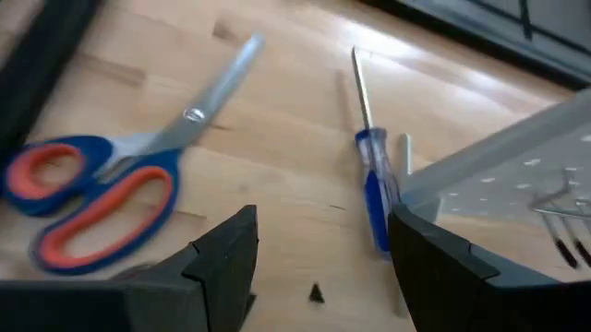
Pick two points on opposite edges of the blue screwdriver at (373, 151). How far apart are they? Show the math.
True size ≈ 2.0 cm
Edges: (359, 154), (385, 150)
Apparent size = sqrt((385 - 359)^2 + (154 - 150)^2) = 26 px
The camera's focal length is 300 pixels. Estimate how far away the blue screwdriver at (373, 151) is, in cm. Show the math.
Depth = focal length * true size / apparent size = 300 * 2.0 / 26 = 23.1 cm
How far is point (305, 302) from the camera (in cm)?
19.3
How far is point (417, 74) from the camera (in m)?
0.28
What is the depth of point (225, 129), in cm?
21.1
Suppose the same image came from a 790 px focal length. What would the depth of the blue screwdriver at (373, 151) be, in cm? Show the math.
Depth = focal length * true size / apparent size = 790 * 2.0 / 26 = 60.8 cm
